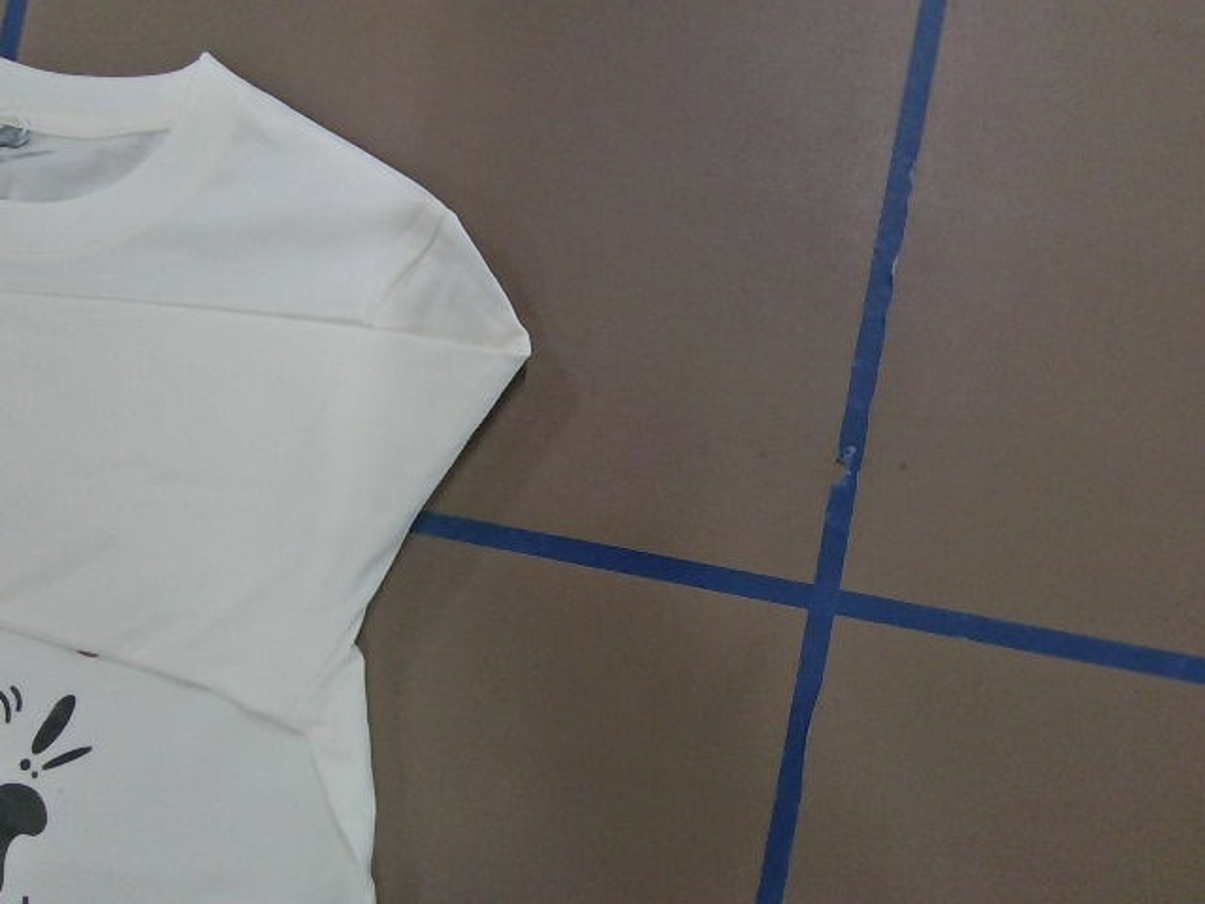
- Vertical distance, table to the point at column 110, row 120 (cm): 0.0
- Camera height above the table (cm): 35.5
